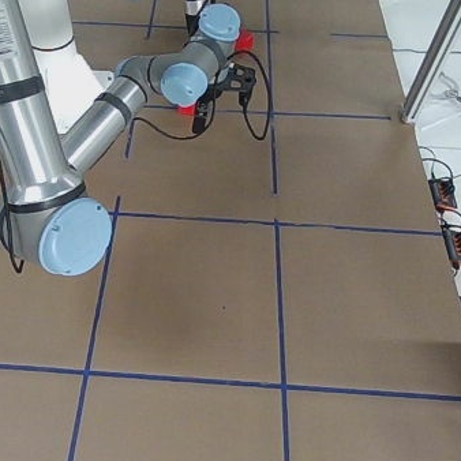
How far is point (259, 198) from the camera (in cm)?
128.8
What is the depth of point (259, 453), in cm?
93.6
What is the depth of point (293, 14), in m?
1.770
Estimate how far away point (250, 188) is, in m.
1.305
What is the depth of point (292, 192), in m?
1.299
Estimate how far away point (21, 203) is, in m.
0.696
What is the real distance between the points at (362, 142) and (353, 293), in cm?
48.7
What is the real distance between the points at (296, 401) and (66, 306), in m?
0.524
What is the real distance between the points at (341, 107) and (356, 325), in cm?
70.1
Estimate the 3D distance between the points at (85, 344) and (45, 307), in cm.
13.0
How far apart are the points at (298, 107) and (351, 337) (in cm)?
72.3
